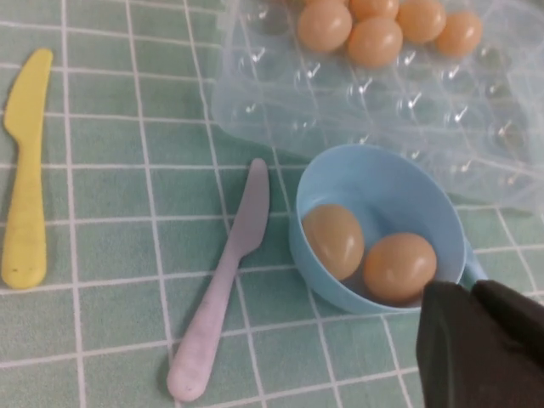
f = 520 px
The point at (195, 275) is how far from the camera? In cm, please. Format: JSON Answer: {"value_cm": 31.1}
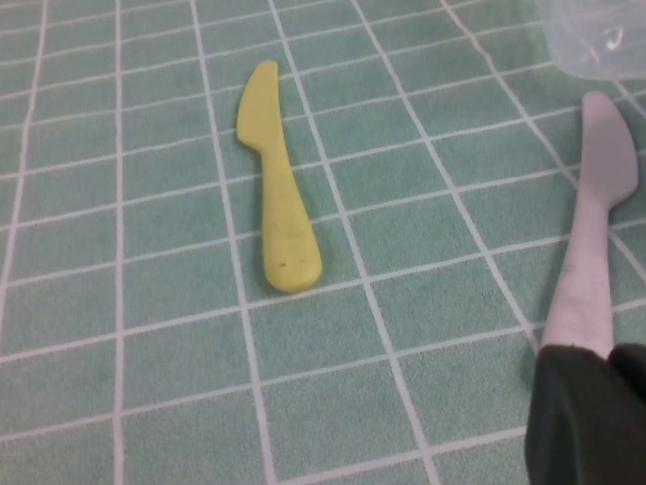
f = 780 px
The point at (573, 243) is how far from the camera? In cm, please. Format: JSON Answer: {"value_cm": 29.0}
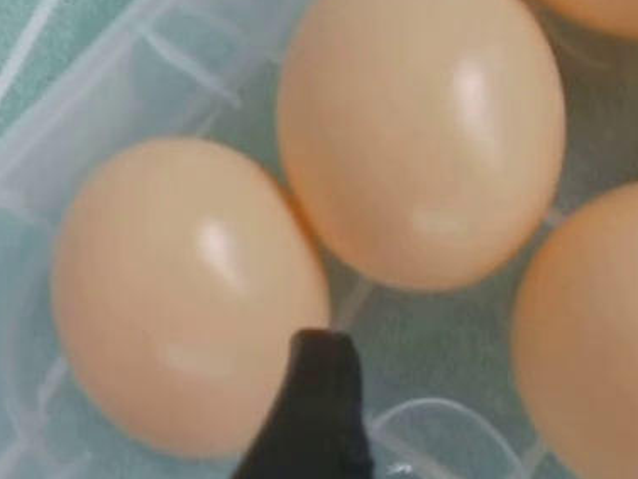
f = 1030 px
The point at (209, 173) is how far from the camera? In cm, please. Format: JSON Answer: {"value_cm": 16.3}
